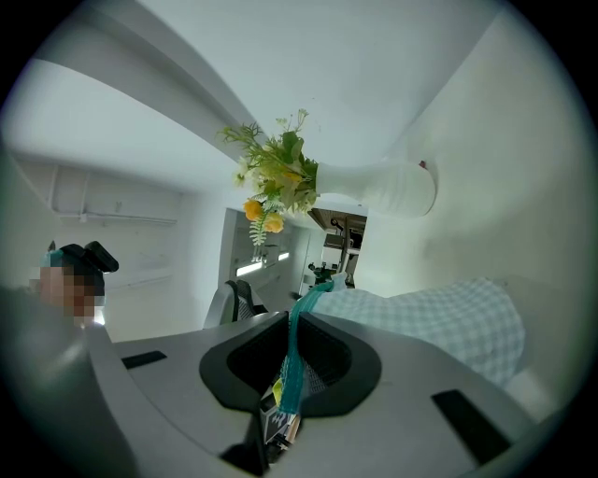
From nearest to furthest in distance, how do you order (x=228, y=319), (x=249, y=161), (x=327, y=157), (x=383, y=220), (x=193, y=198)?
(x=228, y=319)
(x=249, y=161)
(x=383, y=220)
(x=327, y=157)
(x=193, y=198)

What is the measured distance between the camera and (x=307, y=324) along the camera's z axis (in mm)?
87

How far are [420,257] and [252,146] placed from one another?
31.0 centimetres

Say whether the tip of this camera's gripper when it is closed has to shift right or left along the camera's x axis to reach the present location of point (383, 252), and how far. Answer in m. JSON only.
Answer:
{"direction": "right", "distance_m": 0.277}

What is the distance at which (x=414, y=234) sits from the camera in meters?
0.231

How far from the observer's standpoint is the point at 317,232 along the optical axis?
4791 millimetres

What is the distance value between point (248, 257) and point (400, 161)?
3851 millimetres

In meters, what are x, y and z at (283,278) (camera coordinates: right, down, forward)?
(-0.444, 1.345, 5.239)

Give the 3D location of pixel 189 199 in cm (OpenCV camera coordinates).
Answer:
(-155.9, -64.8, 174.4)

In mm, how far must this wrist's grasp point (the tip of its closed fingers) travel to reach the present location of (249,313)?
97

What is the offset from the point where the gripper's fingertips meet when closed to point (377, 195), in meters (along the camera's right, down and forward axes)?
(0.138, -0.129, 0.093)

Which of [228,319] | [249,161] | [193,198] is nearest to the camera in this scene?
[228,319]

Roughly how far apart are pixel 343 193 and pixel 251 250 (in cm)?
383.4

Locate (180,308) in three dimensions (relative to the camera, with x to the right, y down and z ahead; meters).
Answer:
(-1.940, 1.109, 1.879)

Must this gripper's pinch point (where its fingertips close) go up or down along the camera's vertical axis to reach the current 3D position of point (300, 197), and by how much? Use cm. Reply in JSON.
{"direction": "up", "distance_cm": 13.7}

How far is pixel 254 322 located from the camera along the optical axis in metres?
0.082

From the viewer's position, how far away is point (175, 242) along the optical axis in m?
1.859

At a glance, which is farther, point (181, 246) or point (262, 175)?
point (181, 246)

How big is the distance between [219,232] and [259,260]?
259.3cm

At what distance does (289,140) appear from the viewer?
7.15 inches

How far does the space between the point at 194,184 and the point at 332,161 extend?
1.347 meters

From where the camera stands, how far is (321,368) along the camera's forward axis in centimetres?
7.3

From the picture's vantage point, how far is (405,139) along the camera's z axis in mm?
262

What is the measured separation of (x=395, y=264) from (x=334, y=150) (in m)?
0.687

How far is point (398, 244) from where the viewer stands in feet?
0.976

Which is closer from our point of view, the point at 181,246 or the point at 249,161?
the point at 249,161

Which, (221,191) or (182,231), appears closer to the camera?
(221,191)
